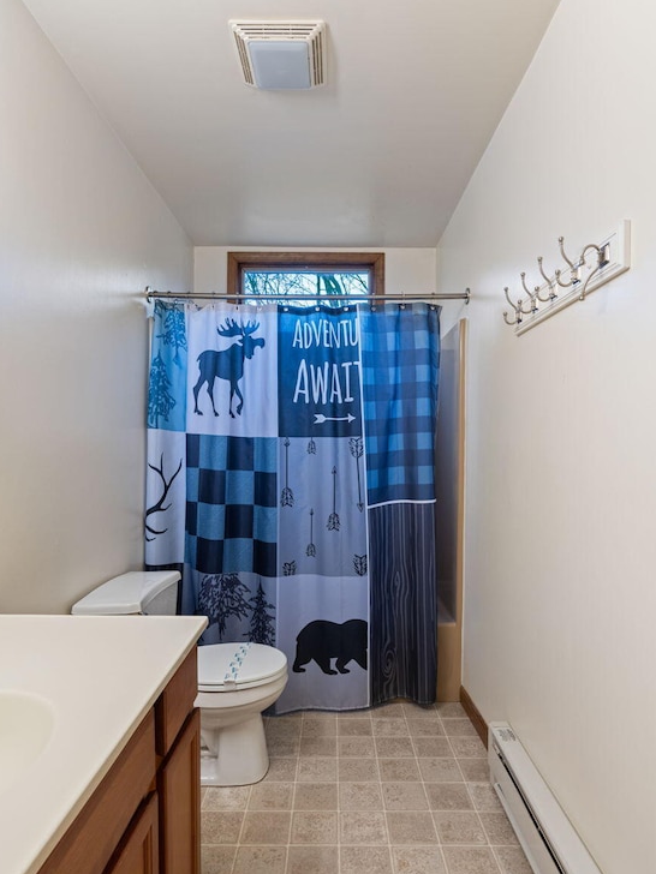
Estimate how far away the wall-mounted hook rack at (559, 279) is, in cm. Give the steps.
Edge pixels: (502, 314), (630, 231)
True span ~ 37.0 cm
Span in the image = sqrt((630 - 502)**2 + (314 - 231)**2) = 153 px
Focal length ~ 560 px
Distance = focal length * true span / span in the image = 560 * 37.0 / 153 = 135.4 cm
